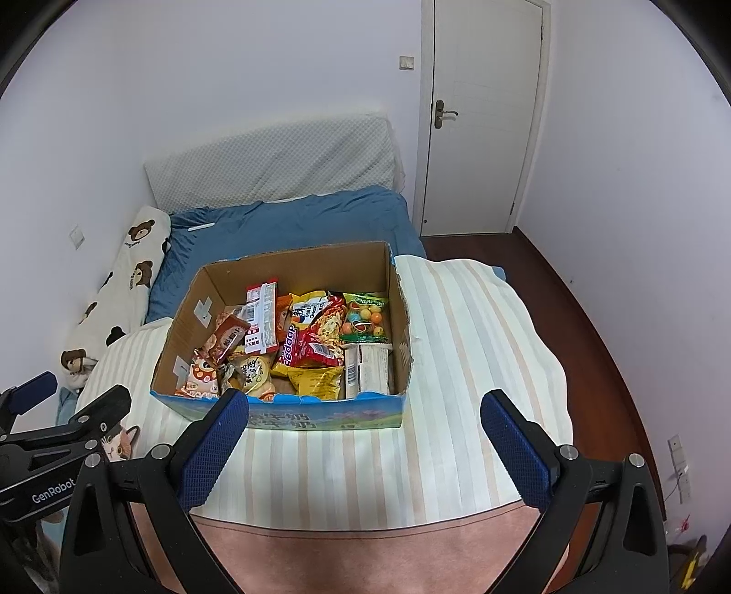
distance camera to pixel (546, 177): 1.37 meters
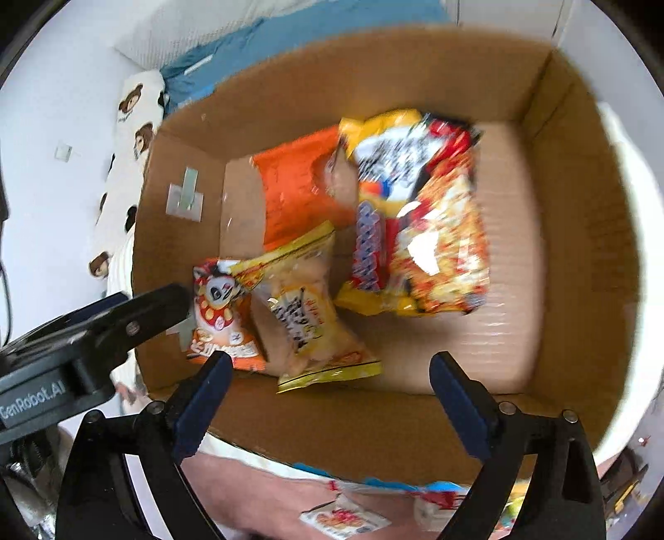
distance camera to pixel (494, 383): 0.16 meters
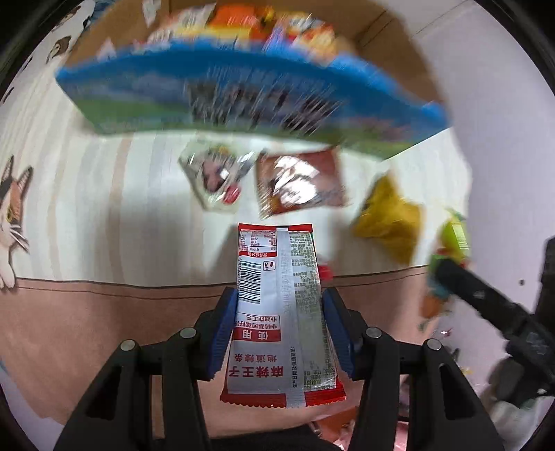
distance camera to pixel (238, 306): 0.11 meters
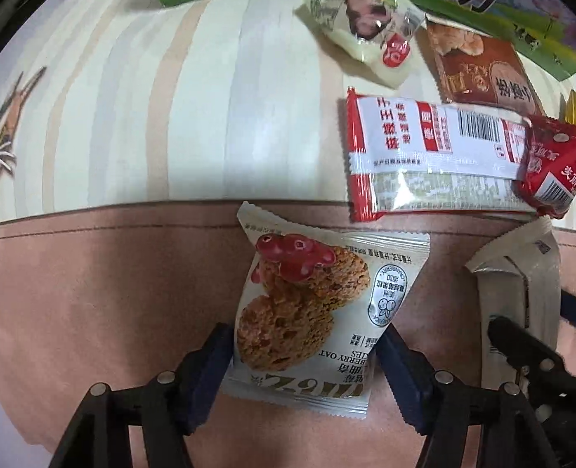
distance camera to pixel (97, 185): 0.11 meters
